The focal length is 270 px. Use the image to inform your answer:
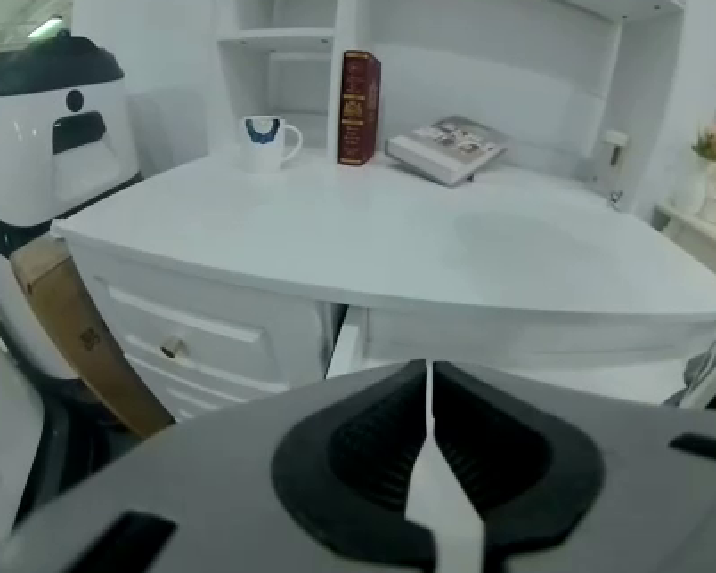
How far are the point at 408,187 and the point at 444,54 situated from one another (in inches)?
17.56

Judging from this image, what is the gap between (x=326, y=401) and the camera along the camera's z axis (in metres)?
0.084

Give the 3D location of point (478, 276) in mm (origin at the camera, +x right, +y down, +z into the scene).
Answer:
(110, -6, 234)

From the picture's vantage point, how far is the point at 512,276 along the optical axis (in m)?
0.232

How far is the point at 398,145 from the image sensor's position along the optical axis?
1.580 feet

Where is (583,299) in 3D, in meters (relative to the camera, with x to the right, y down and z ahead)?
(0.208, 0.023, 0.200)

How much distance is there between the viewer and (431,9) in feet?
1.430

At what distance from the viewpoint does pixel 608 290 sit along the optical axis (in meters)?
0.207

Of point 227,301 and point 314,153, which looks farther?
point 314,153

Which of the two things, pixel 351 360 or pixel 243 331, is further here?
pixel 243 331

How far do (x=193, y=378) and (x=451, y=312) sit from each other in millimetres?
392

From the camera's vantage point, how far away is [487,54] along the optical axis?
47.0 cm

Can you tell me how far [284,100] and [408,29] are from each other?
40.4cm

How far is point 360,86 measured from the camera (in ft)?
1.400

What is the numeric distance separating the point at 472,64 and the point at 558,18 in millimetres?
286

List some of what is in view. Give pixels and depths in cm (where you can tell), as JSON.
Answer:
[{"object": "red book", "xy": [360, 109], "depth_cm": 45.3}, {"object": "flat book", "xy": [447, 148], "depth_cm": 46.9}, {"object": "cardboard box", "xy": [72, 326]}, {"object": "mug", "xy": [269, 141], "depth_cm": 42.0}]

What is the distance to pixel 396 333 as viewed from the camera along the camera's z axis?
0.327 m

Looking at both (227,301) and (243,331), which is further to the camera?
(243,331)
